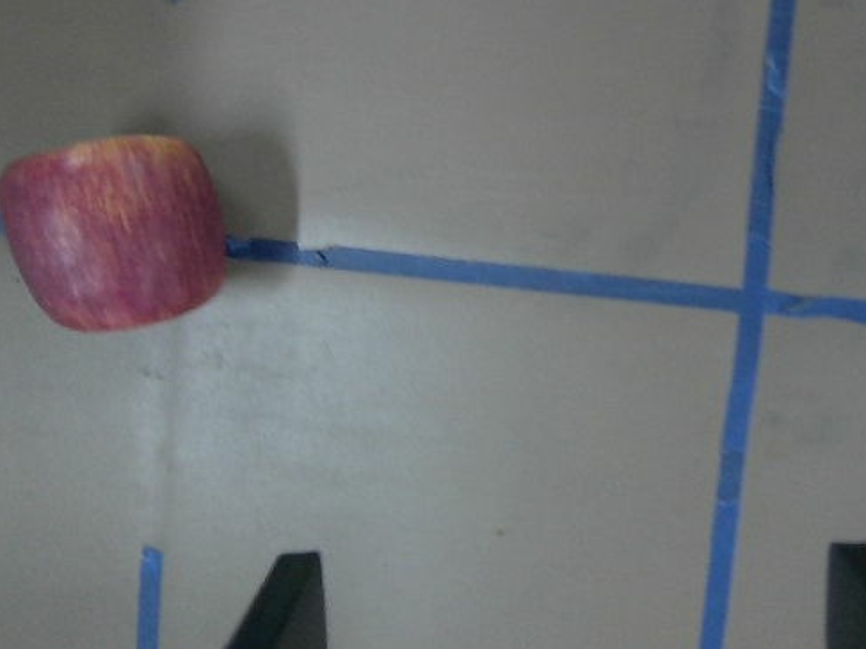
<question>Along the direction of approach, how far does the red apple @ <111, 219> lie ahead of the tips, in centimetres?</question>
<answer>13.2 centimetres</answer>
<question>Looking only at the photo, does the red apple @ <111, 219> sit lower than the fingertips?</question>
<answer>no</answer>
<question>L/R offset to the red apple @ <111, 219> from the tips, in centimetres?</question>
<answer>14.9 centimetres left</answer>
